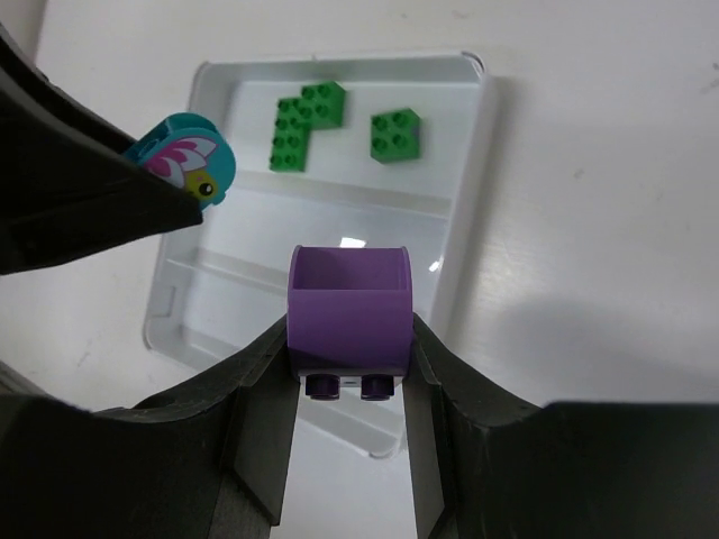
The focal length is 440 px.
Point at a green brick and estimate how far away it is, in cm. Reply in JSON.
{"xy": [396, 128], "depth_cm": 31.5}
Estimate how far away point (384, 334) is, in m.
0.117
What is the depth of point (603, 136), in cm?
27.0
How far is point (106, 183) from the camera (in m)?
0.195
